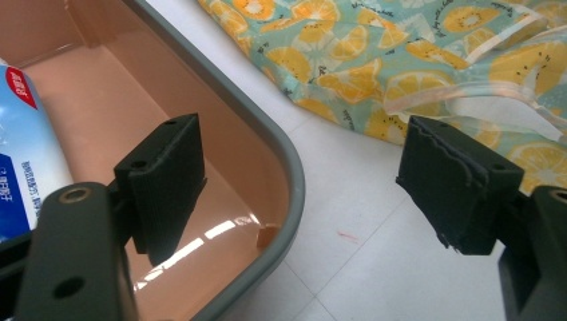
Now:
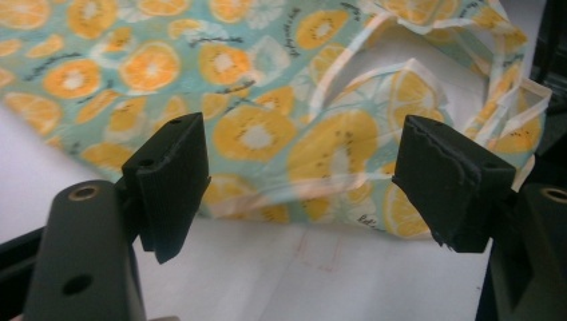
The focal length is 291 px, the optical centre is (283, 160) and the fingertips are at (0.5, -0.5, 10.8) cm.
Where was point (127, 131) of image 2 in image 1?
[311, 43]
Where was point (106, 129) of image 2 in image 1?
[296, 37]
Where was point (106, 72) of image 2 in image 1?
[279, 8]
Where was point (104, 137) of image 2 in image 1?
[293, 43]
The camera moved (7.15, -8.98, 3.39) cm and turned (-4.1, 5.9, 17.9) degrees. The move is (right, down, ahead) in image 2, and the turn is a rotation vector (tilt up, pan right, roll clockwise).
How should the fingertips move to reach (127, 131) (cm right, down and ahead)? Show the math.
Match in image 1: (311, 43)
Lens distortion: small
With the camera's turn undone = (311, 43) rotated by (4.1, -5.9, -17.9) degrees = (240, 20)
Parallax in x = 240 - 127 = 113 px
Pixels from centre = 240 - 283 = -43 px
Depth = (focal length * move right - pixels from centre * move ahead) / parallax = (291 * 7.15 - (-43) * 3.39) / 113 = (2080.65 - (-145.77)) / 113 = 2226.42 / 113 = 19.7 cm
Right of the camera = (x - centre x) * depth / focal length = (127 - 283) * 19.7 / 291 = -10.6 cm
Down from the camera = (y - centre y) * depth / focal length = (131 - 160) * 19.7 / 291 = -2.0 cm
From the fingertips = (right, down, depth) - fingertips = (-10.6, -2.0, 19.7) - (0.5, -0.5, 10.8) = (-11.1, -1.5, 8.9) cm
Between the fingers? no
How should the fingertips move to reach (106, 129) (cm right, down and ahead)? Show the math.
Match in image 1: (296, 37)
Lens distortion: small
With the camera's turn undone = (296, 37) rotated by (4.1, -5.9, -17.9) degrees = (223, 18)
Parallax in x = 223 - 106 = 117 px
Pixels from centre = 223 - 283 = -60 px
Depth = (focal length * move right - pixels from centre * move ahead) / parallax = (291 * 7.15 - (-60) * 3.39) / 117 = (2080.65 - (-203.4)) / 117 = 2284.05 / 117 = 19.5 cm
Right of the camera = (x - centre x) * depth / focal length = (106 - 283) * 19.5 / 291 = -11.9 cm
Down from the camera = (y - centre y) * depth / focal length = (129 - 160) * 19.5 / 291 = -2.1 cm
From the fingertips = (right, down, depth) - fingertips = (-11.9, -2.1, 19.5) - (0.5, -0.5, 10.8) = (-12.4, -1.6, 8.7) cm
Between the fingers? no
